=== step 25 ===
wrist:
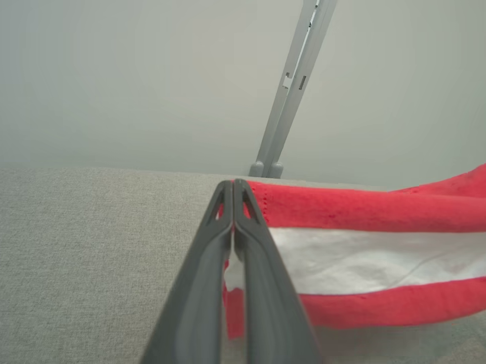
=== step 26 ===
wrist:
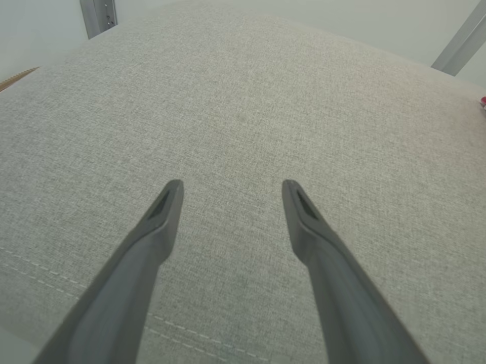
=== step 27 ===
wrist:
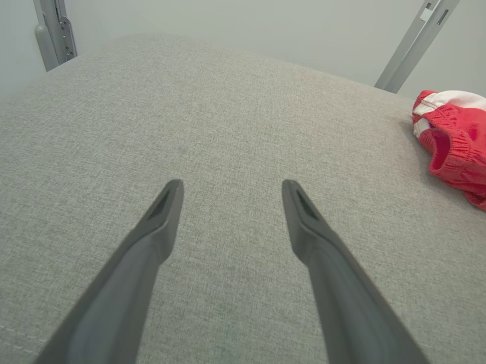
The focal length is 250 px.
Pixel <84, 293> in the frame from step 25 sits 19.7 centimeters from the camera.
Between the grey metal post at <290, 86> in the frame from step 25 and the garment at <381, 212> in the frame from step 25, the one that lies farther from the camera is the grey metal post.
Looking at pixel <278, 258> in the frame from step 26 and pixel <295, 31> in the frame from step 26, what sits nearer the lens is pixel <278, 258> in the frame from step 26.
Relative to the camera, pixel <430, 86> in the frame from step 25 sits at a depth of 75.2 centimeters.
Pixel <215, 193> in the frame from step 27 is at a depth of 19.2 centimeters.
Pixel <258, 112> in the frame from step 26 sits 21.3 centimeters from the camera.
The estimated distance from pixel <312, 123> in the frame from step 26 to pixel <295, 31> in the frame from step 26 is 21.2 centimeters.
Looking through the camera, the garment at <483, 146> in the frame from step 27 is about 25.7 centimeters away.
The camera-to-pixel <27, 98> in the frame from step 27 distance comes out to 22.7 centimeters.
